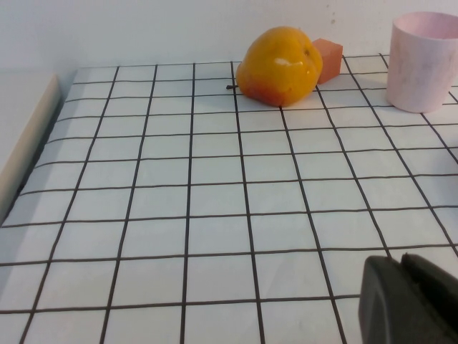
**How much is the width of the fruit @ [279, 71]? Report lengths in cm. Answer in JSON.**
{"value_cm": 8.1}

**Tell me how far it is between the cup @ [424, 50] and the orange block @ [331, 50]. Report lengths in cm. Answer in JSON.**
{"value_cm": 11.7}

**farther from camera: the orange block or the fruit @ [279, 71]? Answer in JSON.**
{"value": "orange block"}

